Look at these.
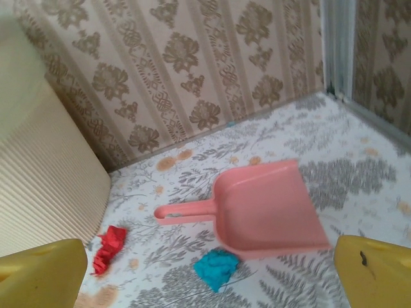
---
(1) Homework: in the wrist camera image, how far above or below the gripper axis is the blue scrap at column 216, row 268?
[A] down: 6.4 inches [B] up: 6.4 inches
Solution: A
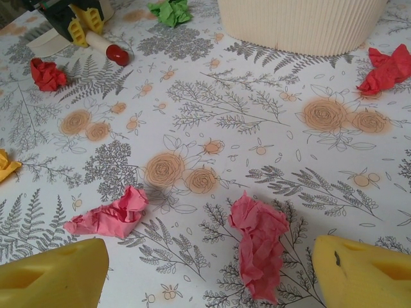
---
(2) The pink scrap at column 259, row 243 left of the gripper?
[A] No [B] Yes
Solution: A
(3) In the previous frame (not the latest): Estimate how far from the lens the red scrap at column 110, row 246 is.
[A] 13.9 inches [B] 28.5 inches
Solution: A
